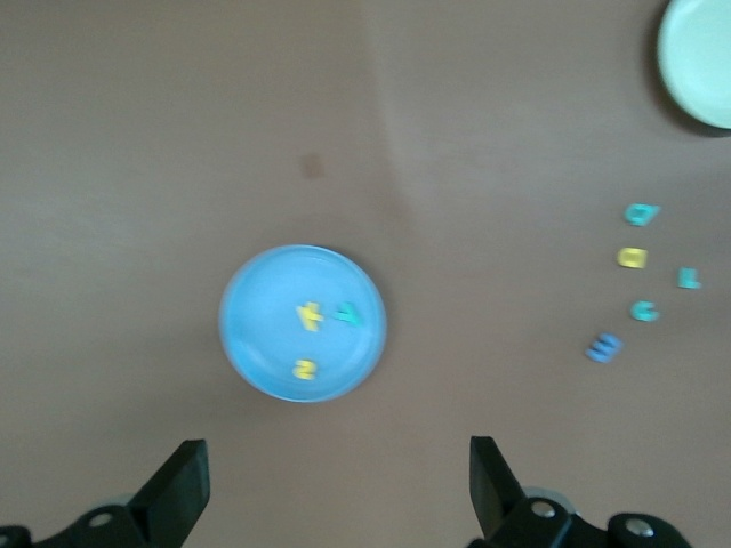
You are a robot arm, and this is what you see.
The blue plate at (303, 314) measures 20.3 centimeters across.
The blue plate at (303, 314) has a depth from the camera of 56.3 centimeters.
